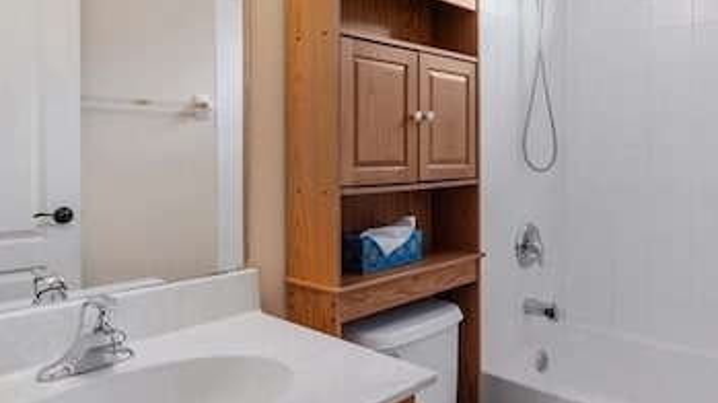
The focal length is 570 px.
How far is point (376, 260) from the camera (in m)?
1.470
